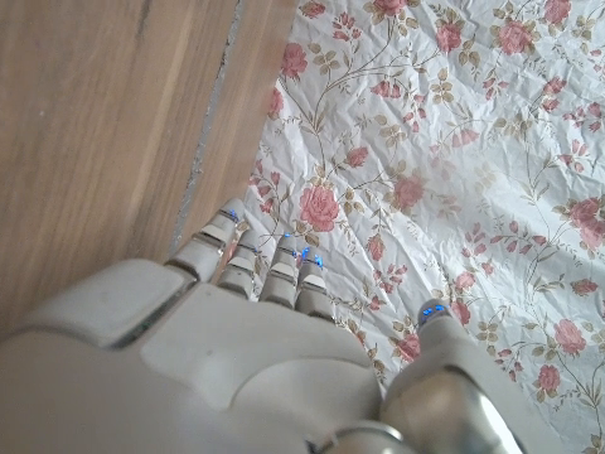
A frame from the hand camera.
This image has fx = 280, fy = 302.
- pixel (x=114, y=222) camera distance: 17.3 centimeters
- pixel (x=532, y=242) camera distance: 54.6 centimeters
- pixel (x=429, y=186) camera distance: 54.2 centimeters
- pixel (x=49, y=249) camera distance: 13.2 centimeters
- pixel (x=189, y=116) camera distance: 23.6 centimeters
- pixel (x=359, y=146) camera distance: 54.4 centimeters
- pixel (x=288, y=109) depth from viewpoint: 54.9 centimeters
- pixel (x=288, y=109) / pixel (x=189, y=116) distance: 34.3 centimeters
